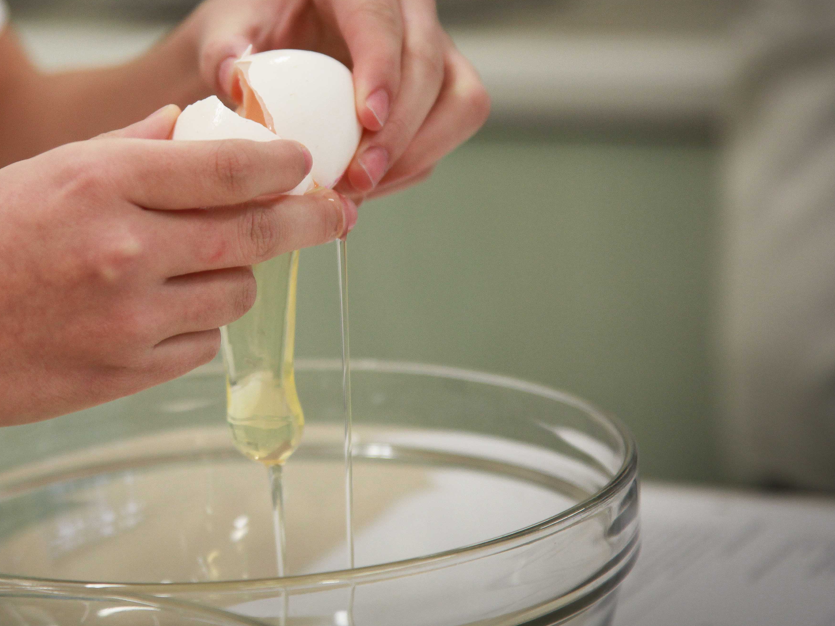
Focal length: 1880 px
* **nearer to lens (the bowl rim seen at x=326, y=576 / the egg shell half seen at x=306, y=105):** The bowl rim
